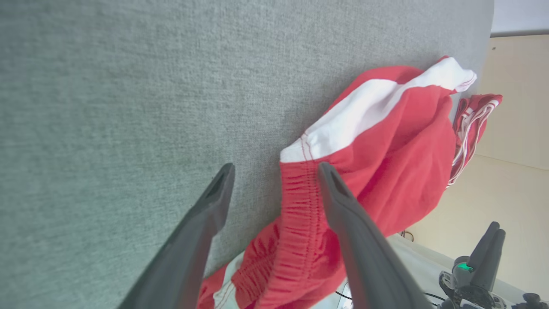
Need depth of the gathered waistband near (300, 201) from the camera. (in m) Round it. 0.12
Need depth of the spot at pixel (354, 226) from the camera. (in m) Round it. 0.07
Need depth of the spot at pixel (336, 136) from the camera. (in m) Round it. 0.12
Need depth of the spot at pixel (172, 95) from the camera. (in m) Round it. 0.09
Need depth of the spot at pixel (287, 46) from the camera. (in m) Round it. 0.12
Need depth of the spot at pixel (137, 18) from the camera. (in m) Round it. 0.08
